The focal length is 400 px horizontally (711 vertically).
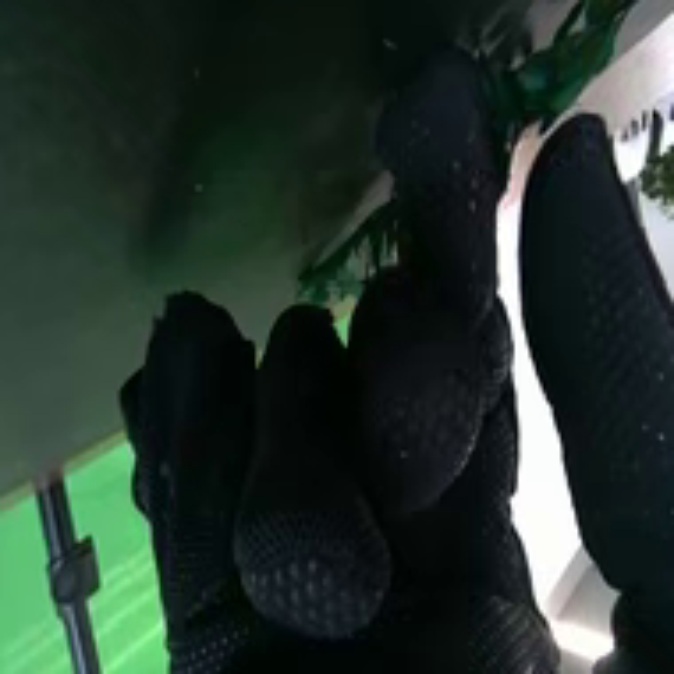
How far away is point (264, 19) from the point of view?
0.221 feet

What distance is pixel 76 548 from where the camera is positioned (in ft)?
1.285

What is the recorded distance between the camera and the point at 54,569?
0.382 meters

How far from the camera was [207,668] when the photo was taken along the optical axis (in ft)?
0.246

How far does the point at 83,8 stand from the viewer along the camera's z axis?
0.175ft

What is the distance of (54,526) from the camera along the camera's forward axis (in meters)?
0.385

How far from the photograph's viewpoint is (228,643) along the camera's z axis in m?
0.074
